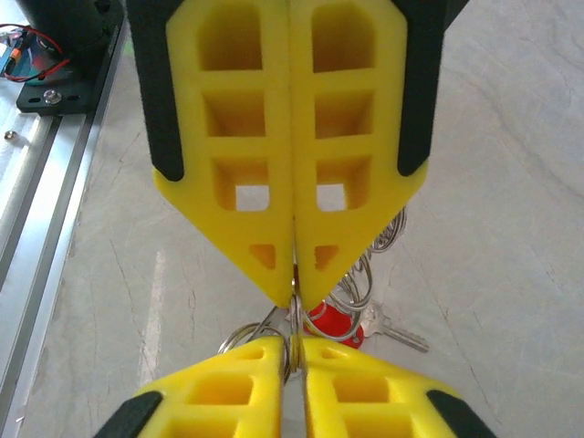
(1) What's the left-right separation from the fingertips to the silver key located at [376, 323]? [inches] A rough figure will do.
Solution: right by 2in
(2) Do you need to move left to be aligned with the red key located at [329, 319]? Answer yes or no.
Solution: no
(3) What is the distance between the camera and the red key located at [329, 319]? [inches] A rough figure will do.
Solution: roughly 8in
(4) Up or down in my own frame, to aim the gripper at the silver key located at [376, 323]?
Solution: down
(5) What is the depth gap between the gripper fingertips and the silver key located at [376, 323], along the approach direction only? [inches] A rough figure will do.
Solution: roughly 4in
